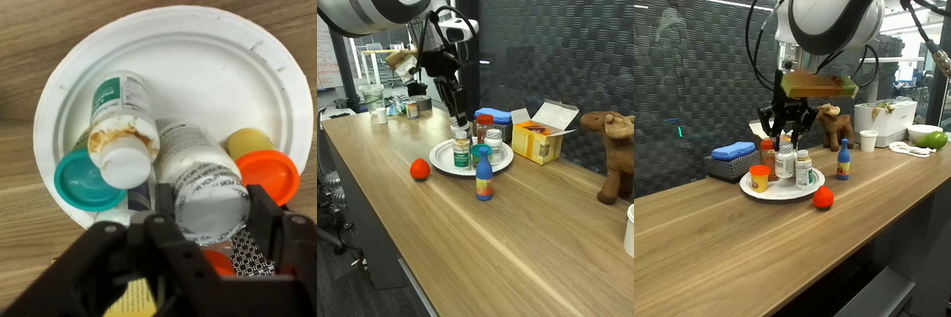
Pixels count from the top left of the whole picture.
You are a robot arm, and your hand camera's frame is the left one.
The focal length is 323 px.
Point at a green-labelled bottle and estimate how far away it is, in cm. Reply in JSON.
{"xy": [123, 128], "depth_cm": 17.7}
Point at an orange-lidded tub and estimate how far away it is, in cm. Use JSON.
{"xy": [266, 172], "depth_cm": 23.2}
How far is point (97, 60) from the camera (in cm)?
21.4
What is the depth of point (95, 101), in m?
0.21
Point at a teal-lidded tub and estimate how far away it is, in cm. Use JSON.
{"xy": [89, 182], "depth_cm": 22.6}
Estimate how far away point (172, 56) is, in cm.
23.1
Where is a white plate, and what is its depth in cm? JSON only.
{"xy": [211, 74], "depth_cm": 24.2}
